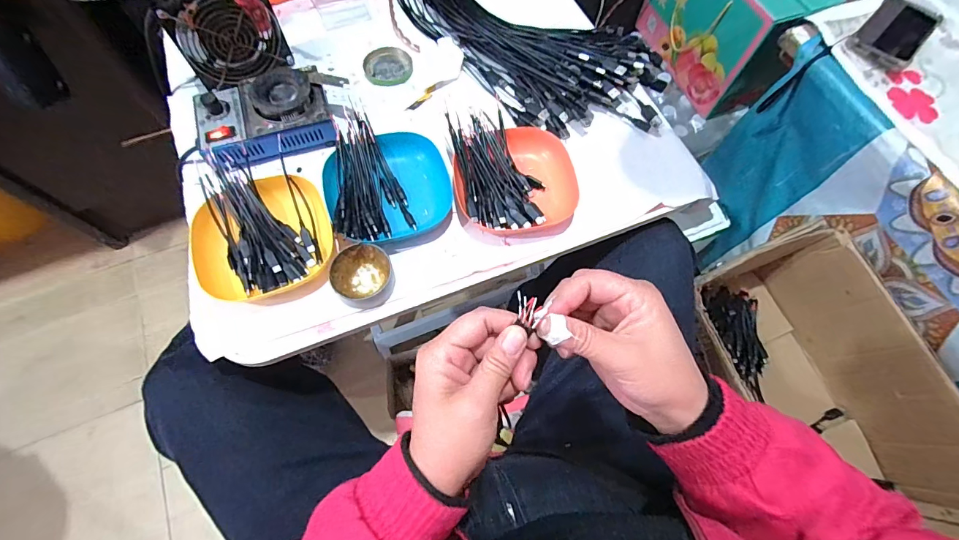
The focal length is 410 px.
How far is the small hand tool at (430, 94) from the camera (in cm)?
56.3
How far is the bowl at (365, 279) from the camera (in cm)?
44.0
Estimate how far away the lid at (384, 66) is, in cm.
58.1
